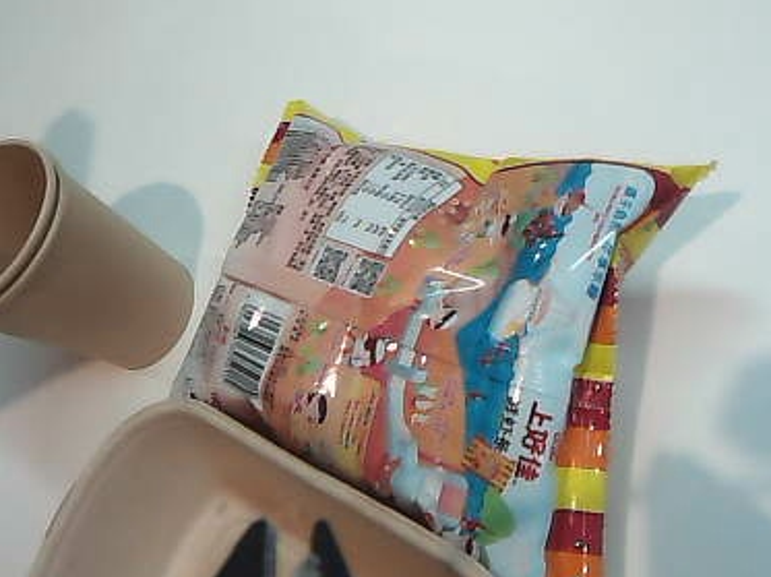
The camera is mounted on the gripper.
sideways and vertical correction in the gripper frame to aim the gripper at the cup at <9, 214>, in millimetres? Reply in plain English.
In the gripper's own frame, pointing the fingers straight at the cup at <9, 214> calls for a shift of 149 mm left and 139 mm down.

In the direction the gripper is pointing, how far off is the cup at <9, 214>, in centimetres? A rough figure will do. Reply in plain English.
Moving straight along its axis, the tool tip reaches the level of the cup at <9, 214> after 27 cm.

